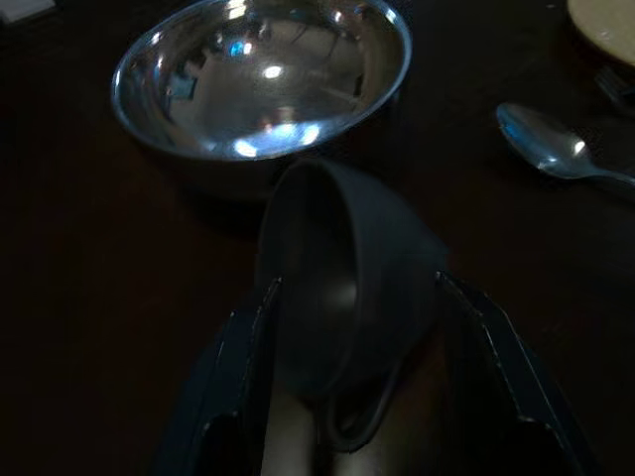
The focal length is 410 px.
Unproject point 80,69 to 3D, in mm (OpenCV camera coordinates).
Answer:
(-216, -150, 358)

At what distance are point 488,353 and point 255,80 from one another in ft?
0.790

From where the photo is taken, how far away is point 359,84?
0.803 ft

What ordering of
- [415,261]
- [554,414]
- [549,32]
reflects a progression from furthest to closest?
[549,32], [415,261], [554,414]

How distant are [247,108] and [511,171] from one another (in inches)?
6.58

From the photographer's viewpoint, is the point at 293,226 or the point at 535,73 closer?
the point at 293,226

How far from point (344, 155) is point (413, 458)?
13.2cm

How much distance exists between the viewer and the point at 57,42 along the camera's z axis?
1.287ft

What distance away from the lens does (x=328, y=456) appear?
0.154 m

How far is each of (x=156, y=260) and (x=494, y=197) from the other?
0.629ft

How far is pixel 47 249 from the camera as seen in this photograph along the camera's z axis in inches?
9.42

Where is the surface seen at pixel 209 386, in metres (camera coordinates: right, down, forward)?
(-0.019, 0.026, 0.068)

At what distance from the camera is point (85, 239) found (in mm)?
241

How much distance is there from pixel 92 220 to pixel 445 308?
0.230 m

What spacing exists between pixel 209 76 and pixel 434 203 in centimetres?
16.6

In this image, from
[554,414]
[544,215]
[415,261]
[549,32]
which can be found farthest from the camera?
[549,32]

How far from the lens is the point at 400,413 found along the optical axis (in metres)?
0.160

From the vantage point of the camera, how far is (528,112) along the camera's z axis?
235 mm

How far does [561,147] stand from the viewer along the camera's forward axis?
21.9 centimetres

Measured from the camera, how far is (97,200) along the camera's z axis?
0.849ft

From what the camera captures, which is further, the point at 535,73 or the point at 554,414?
the point at 535,73

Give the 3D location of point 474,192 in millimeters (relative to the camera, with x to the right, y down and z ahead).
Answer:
(86, -24, 222)
